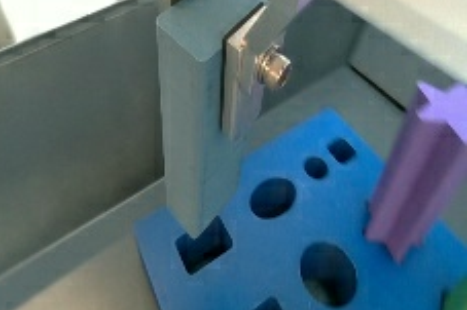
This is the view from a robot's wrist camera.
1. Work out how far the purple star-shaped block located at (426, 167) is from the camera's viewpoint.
0.206 m
